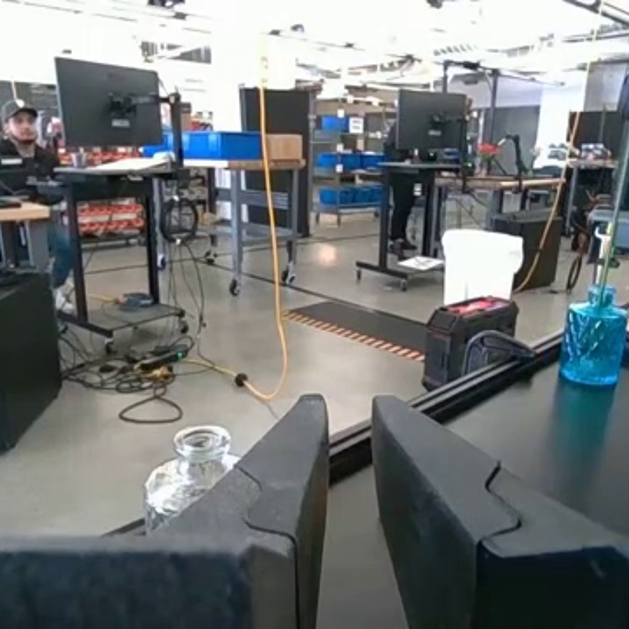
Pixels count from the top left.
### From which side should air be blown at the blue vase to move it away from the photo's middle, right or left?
left

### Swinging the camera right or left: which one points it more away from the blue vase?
left

